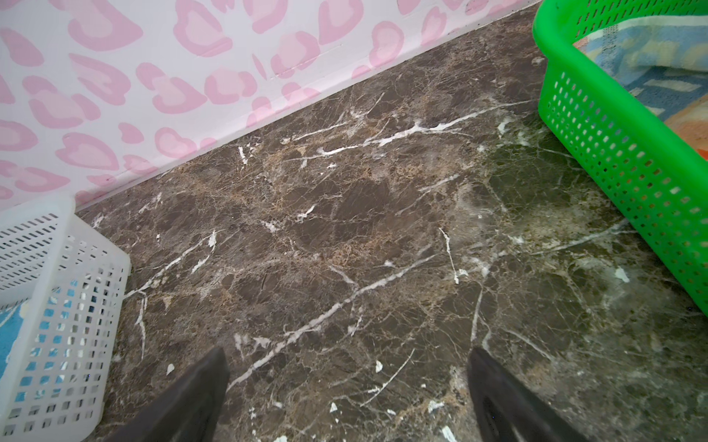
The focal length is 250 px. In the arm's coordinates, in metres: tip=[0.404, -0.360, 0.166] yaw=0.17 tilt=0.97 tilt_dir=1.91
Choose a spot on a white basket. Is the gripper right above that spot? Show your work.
White basket: pixel (65, 270)
Spot straight below the gripper: (380, 361)
Error right in the picture ≈ -0.299 m
Error up in the picture ≈ 0.076 m
Picture right, in the arm's axes = (cos(yaw), sin(yaw)) = (cos(0.17), sin(0.17)) = (0.986, 0.169)
Picture up, in the arm's axes = (-sin(yaw), cos(yaw)) = (-0.169, 0.986)
Move = error right × picture right + error up × picture up = -0.299 × (0.986, 0.169) + 0.076 × (-0.169, 0.986) = (-0.308, 0.024) m
New position = tip + move = (0.404, -0.360) + (-0.308, 0.024) = (0.096, -0.336) m
Length of the move = √((-0.308)² + 0.024²) = 0.309 m
Lined up (within 0.02 m)? 0.309 ≥ 0.02, so no
